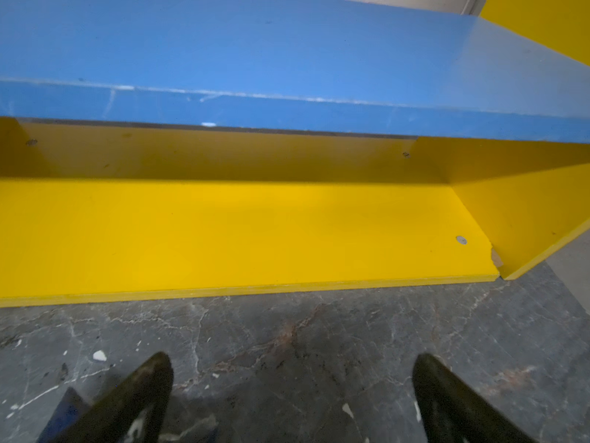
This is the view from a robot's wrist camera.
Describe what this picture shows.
A blue board sits above a yellow board with yellow panels behind it and at its right end, over a worn, dark grey surface, with two dark gripper fingers at the bottom edge.
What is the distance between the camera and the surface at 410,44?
0.158 meters
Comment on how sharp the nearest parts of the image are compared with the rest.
The dark fingers at the bottom are blurry, while the boards and the grey surface are fairly clear.
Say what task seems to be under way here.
It isn't clear what the task is, as the gripper is facing an empty shelf-like space and no object is visibly held.
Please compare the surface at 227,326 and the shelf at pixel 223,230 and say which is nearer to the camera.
the surface at 227,326
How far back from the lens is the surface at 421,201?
0.267 meters
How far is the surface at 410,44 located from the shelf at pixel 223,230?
0.187 meters
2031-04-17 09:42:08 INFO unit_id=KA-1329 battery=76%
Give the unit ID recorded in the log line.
The unit ID is KA-1329.
